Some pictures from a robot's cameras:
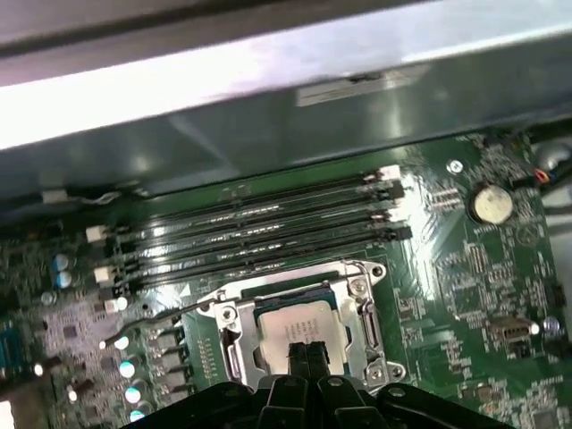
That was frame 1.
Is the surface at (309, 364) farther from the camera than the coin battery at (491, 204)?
no

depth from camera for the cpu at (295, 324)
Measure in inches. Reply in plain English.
Estimated at 7.2 inches.

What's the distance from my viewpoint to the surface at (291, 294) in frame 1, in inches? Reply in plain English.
Estimated at 7.4 inches.

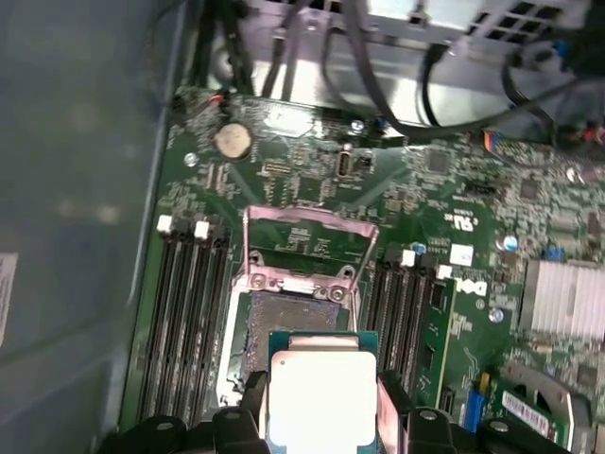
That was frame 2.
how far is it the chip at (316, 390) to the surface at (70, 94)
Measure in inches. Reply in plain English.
Straight line: 5.6 inches.

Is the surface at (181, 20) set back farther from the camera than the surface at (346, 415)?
yes

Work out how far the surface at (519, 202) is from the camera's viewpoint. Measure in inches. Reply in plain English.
Close to 8.9 inches.

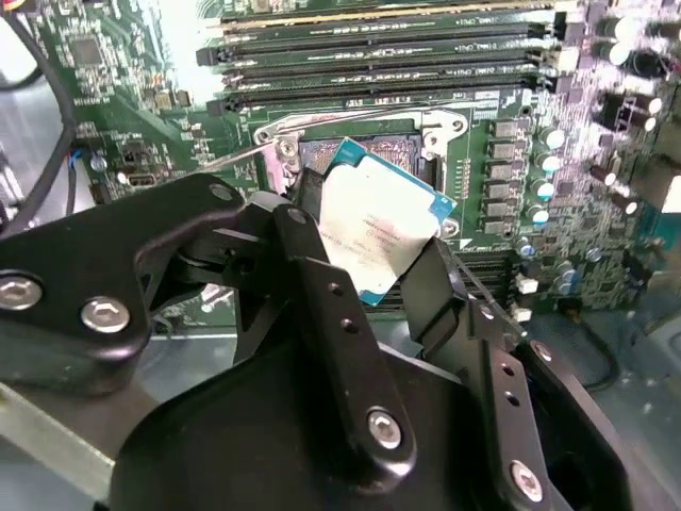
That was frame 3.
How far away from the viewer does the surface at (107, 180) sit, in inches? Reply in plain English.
It's about 8.7 inches away.

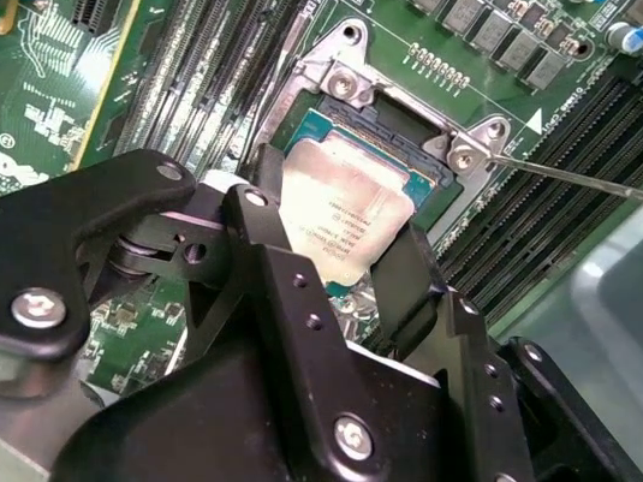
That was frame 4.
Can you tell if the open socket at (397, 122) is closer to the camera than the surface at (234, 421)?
no

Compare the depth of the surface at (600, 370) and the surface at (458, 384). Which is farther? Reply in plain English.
The surface at (600, 370).

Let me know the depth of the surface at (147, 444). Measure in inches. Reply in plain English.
Maybe 2.2 inches.

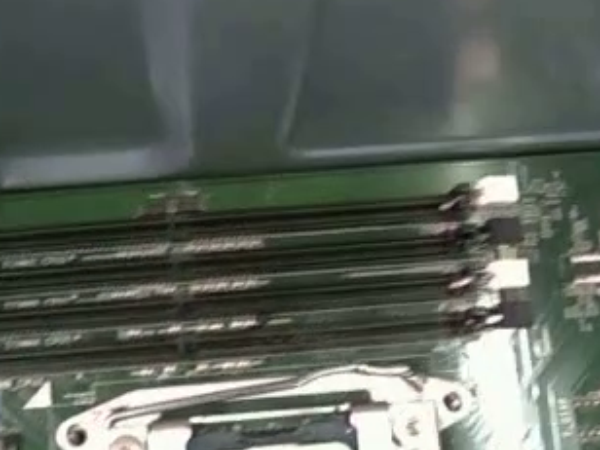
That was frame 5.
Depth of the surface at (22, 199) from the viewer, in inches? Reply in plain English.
It's 7.7 inches away.

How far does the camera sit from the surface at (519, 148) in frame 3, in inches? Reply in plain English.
Roughly 8.1 inches from the viewpoint.

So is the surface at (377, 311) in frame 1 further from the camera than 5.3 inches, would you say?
yes

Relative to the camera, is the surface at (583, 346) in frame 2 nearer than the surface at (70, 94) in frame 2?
no

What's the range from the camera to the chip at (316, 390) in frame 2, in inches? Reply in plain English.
Roughly 5.9 inches from the viewpoint.

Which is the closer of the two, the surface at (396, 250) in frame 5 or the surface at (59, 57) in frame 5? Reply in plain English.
The surface at (59, 57) in frame 5 is closest.

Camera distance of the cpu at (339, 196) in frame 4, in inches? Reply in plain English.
Approximately 6.0 inches.

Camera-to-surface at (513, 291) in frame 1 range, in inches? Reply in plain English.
Depth: 7.6 inches.

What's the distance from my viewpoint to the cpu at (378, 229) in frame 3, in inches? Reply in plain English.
The depth is 6.0 inches.

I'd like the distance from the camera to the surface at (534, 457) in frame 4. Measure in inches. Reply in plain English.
The depth is 4.0 inches.

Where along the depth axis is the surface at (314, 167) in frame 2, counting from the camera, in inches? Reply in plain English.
Approximately 8.8 inches.

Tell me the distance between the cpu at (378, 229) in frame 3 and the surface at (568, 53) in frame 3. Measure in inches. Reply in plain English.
Straight line: 4.2 inches.

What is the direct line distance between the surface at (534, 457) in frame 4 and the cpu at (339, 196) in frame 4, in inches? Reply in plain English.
They're about 3.5 inches apart.

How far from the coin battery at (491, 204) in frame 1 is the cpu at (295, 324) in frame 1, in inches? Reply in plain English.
Roughly 4.8 inches in a straight line.

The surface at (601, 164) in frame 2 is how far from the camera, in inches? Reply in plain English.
8.9 inches or so.

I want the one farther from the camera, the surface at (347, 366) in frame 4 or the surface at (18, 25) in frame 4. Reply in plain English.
The surface at (18, 25) in frame 4, by depth.

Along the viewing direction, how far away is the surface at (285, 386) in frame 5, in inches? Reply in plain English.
7.5 inches, roughly.

